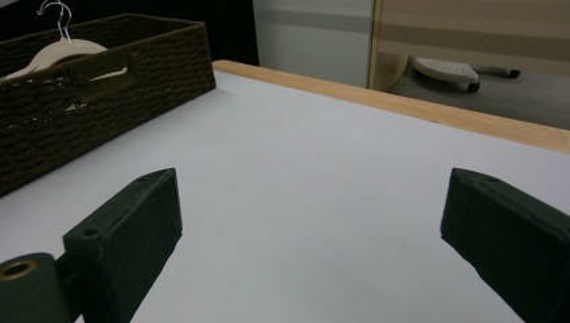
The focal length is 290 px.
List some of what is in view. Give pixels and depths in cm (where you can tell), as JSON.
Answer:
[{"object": "hanger", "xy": [57, 46]}, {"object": "basket", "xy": [86, 81], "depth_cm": 39.0}]

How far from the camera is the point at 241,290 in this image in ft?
0.785

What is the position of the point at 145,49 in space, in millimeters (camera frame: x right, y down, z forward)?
(-207, -168, 435)

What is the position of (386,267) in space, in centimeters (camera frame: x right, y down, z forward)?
(8.5, 8.8, 24.3)

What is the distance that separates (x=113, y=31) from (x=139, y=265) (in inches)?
27.55

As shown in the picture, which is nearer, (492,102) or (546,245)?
(546,245)

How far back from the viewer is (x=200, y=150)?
403 mm

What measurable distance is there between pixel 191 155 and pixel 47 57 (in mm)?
319

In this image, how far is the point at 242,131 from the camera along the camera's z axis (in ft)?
1.419

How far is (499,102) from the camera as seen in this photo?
1.540m

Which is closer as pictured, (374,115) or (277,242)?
(277,242)

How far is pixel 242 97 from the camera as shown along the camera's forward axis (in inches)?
20.55

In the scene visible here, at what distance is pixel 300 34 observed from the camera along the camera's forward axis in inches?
62.04

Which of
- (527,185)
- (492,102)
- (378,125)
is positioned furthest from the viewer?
(492,102)

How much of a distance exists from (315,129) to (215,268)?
236 mm

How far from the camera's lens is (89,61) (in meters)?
0.384

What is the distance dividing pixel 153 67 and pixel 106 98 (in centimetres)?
8.5

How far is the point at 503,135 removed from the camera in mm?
391
